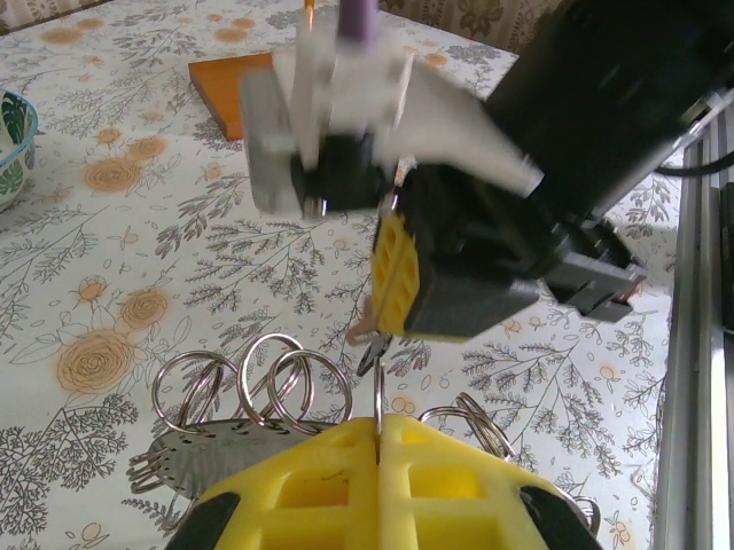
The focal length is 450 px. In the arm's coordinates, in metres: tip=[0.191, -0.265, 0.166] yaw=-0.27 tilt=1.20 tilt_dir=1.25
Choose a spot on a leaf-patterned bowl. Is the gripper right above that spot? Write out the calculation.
Leaf-patterned bowl: pixel (18, 117)
Where the gripper would land: below the picture
Gap right in the picture ~ -0.245 m
Gap up in the picture ~ 0.261 m
Picture right, in the arm's axes = (cos(yaw), sin(yaw)) = (cos(-0.27), sin(-0.27)) = (0.964, -0.267)
Picture up, in the arm's axes = (-sin(yaw), cos(yaw)) = (0.267, 0.964)
Move = gap right * picture right + gap up * picture up = -0.245 * (0.964, -0.267) + 0.261 * (0.267, 0.964) = (-0.166, 0.317) m
Goal = tip + move = (0.191, -0.265) + (-0.166, 0.317) = (0.025, 0.052) m
Distance to move = sqrt((-0.166)**2 + 0.317**2) = 0.358 m
Lined up (within 0.02 m)? 0.358 >= 0.02, so no
